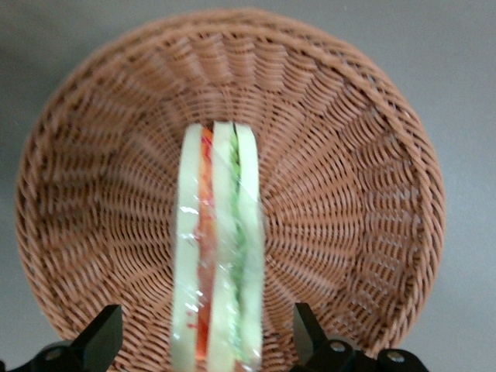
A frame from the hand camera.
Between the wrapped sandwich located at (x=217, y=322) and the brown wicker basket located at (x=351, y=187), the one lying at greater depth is the brown wicker basket.
